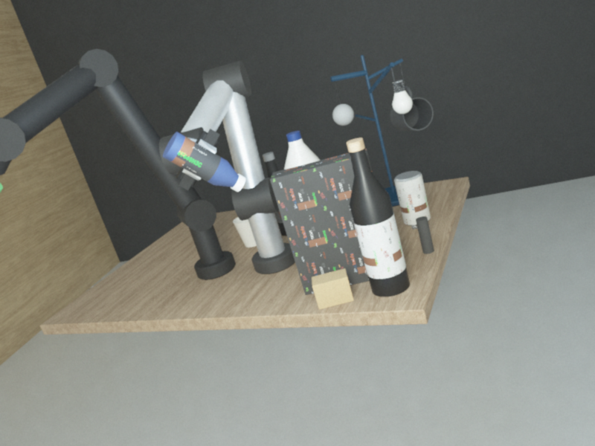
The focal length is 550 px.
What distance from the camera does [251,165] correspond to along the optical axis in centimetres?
126.0

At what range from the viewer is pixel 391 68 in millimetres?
1286

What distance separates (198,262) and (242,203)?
0.25 meters

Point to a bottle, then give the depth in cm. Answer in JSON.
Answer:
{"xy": [375, 227], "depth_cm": 99.4}

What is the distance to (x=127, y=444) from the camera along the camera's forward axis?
90.66 inches

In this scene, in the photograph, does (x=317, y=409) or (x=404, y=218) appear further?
(x=317, y=409)

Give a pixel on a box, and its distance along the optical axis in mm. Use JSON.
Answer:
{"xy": [332, 288], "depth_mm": 1055}

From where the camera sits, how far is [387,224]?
998 mm

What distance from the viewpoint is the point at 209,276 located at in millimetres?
1366

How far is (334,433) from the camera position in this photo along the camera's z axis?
2.02 metres

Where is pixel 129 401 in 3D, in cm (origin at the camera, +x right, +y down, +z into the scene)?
(-79.9, 85.2, 260.5)

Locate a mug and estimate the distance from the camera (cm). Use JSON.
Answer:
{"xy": [414, 116], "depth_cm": 155.9}

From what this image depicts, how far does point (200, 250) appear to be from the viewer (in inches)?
53.90

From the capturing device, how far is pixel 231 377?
2.55 metres

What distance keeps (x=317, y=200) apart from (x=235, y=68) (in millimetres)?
398

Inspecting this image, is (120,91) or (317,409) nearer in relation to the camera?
(120,91)

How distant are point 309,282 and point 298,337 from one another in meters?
1.66

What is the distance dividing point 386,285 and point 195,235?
1.765 feet

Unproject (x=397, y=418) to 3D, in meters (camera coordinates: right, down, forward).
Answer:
(0.366, 0.716, 1.999)

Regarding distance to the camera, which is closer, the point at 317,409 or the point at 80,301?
the point at 80,301
